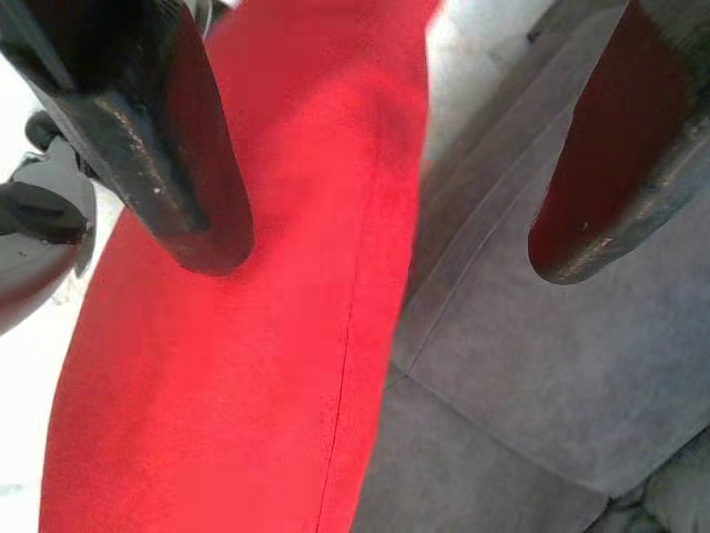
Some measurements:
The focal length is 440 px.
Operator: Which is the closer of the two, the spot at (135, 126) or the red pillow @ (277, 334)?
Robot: The spot at (135, 126)
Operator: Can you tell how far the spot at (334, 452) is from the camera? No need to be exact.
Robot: 127 mm
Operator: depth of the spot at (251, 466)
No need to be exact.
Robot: 118 mm
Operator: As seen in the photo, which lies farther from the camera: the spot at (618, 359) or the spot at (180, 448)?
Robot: The spot at (618, 359)
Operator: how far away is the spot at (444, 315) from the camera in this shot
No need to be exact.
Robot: 521 mm
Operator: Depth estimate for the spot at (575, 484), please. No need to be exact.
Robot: 665 mm
